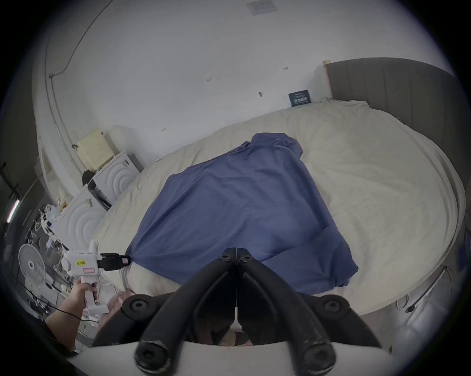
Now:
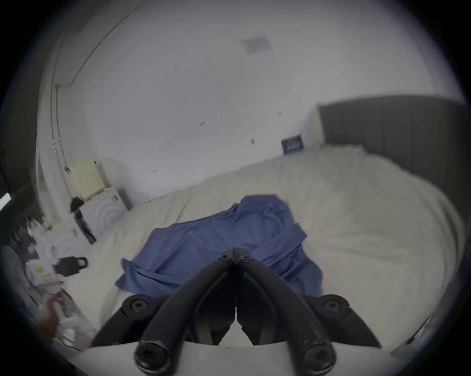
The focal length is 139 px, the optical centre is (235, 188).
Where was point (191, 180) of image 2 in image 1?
[200, 134]
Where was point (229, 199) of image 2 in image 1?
[240, 140]
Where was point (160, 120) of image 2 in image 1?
[165, 80]
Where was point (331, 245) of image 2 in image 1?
[336, 169]
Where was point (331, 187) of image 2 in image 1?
[336, 129]
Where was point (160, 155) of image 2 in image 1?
[168, 113]
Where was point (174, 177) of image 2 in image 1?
[184, 133]
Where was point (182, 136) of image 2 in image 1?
[189, 92]
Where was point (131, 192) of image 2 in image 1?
[142, 155]
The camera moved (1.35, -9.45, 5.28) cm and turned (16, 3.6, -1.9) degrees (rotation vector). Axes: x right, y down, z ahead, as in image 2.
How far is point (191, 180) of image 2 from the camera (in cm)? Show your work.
In image 1: (200, 134)
Lens distortion: small
Without the rotation = (200, 134) rotated by (-16, -3.6, 1.9) degrees = (194, 174)
Parallax in y = 174 - 180 = -6 px, too small to triangulate
Depth by eye ~ 124.4 cm
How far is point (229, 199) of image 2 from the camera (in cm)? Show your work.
In image 1: (240, 140)
Lens distortion: small
Without the rotation = (240, 140) rotated by (-16, -3.6, 1.9) degrees = (232, 181)
Parallax in y = 181 - 199 = -18 px
Pixels from centre = 181 - 188 = -7 px
Depth = (focal length * move down - pixels from centre * move ahead) / parallax = (139 * (-9.45) - (-7) * 5.28) / (-18) = (-1313.55 - (-36.96)) / (-18) = -1276.59 / (-18) = 70.9 cm
